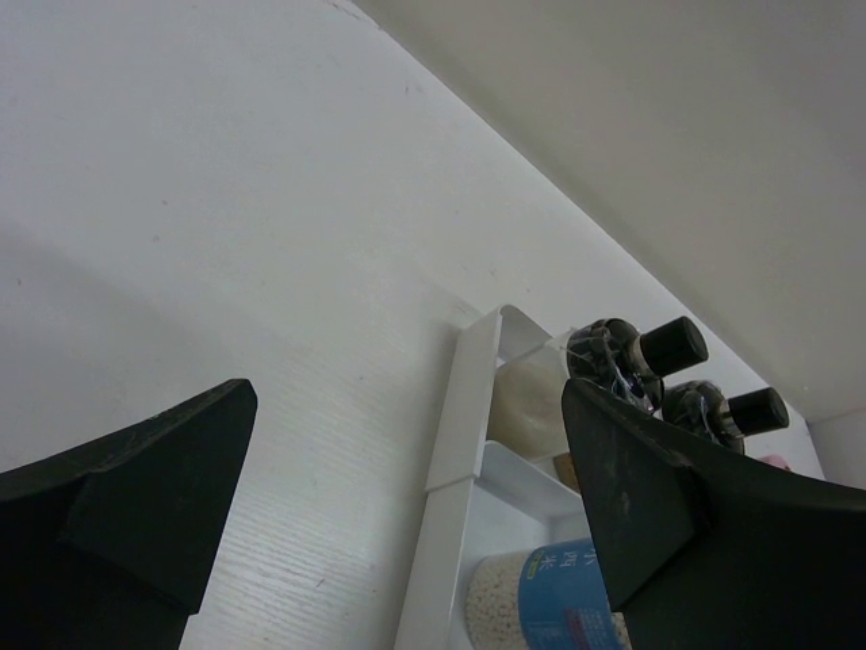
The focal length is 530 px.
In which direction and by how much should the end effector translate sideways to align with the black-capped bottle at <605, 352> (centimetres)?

9.7 centimetres right.

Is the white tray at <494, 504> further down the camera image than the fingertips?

Yes.

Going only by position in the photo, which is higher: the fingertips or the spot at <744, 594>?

The fingertips.

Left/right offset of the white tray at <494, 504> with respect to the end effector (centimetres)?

4.8 centimetres right.

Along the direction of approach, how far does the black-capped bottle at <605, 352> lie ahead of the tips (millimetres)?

About 79 millimetres.

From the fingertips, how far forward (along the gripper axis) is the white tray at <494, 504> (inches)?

About 1.6 inches.

